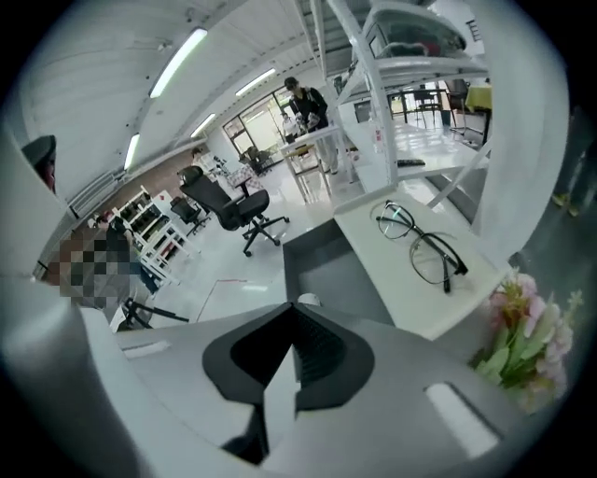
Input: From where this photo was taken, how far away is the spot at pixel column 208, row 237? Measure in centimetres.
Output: 277
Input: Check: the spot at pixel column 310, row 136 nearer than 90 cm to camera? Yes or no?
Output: No.
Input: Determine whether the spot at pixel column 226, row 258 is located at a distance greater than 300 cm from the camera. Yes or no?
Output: No.
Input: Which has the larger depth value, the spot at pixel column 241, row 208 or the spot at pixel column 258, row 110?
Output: spot at pixel column 258, row 110
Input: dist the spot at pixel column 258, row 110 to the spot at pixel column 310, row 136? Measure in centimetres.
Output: 417
